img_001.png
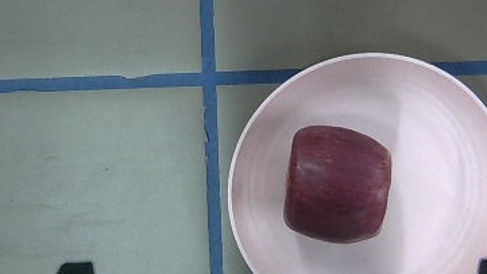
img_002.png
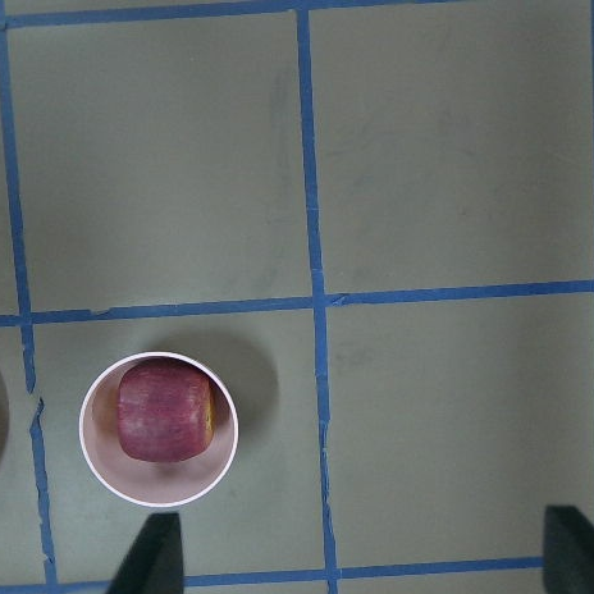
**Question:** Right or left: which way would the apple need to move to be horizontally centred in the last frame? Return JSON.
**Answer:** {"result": "right"}

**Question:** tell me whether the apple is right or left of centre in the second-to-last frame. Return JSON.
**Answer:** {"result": "right"}

